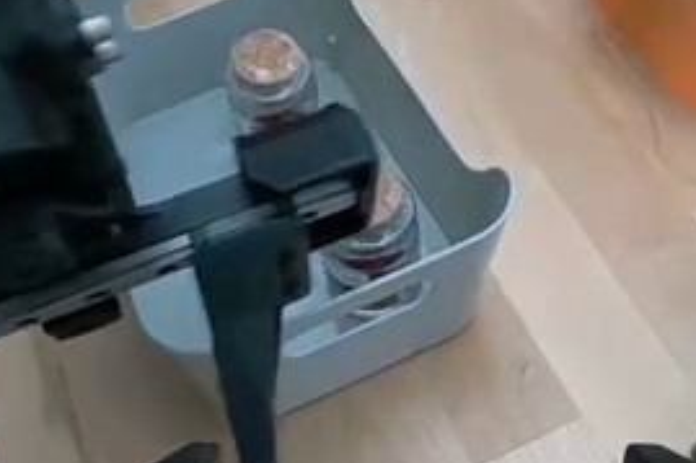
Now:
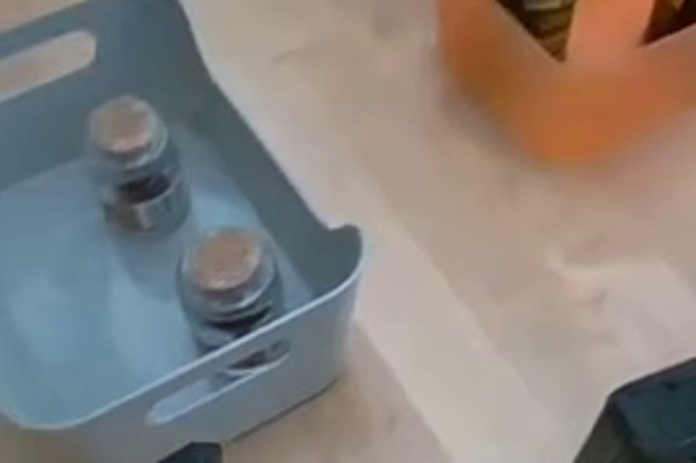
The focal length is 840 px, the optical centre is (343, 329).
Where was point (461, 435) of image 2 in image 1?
[593, 391]
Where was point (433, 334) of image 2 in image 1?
[568, 286]
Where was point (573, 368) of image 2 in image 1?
out of view
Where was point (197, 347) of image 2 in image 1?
[331, 285]
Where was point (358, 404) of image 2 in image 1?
[487, 352]
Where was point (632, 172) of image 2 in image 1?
out of view
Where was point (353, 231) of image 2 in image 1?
[500, 175]
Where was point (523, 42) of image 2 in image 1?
out of view
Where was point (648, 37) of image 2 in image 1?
out of view
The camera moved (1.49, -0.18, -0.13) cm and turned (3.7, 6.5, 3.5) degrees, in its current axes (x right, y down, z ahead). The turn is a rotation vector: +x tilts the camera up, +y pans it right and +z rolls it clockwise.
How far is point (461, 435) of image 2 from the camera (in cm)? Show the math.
Same point in image 1: (593, 391)
Lens distortion: small
Without the rotation = (593, 391) rotated by (-3.7, -6.5, -3.5) degrees = (498, 431)
Shift in x = 498 − 461 = 37 px
Pixels from centre = 498 − 343 = 155 px
Depth = (focal length × move right − pixels from centre × move ahead) ÷ shift = (840 × 1.49 − 155 × (-0.13)) ÷ 37 = (1251.6 − (-20.15)) ÷ 37 = 1271.75 ÷ 37 = 34.4 cm
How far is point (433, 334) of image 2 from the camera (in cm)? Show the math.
Same point in image 1: (568, 286)
Lens distortion: small
Without the rotation = (568, 286) rotated by (-3.7, -6.5, -3.5) degrees = (467, 330)
Shift in x = 467 − 433 = 34 px
Pixels from centre = 467 − 343 = 124 px
Depth = (focal length × move right − pixels from centre × move ahead) ÷ shift = (840 × 1.49 − 124 × (-0.13)) ÷ 34 = (1251.6 − (-16.12)) ÷ 34 = 1267.72 ÷ 34 = 37.3 cm
